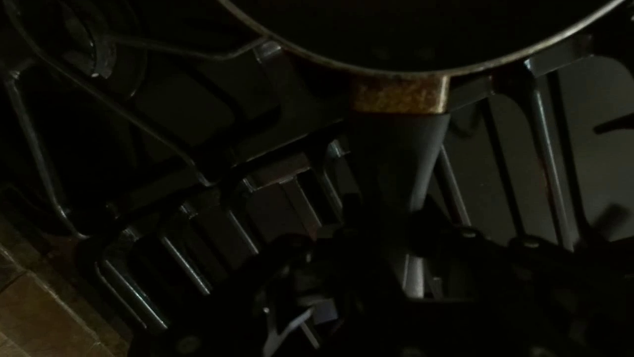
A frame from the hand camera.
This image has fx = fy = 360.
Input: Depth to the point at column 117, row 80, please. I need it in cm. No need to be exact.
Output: Approx. 24 cm.
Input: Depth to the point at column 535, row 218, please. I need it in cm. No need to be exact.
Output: Approx. 32 cm.
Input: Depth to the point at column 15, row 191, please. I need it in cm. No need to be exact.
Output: Approx. 26 cm.
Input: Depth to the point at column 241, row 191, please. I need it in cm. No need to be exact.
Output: Approx. 24 cm.
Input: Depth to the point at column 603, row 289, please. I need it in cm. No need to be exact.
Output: Approx. 10 cm.
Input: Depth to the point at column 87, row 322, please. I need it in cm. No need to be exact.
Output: Approx. 36 cm.
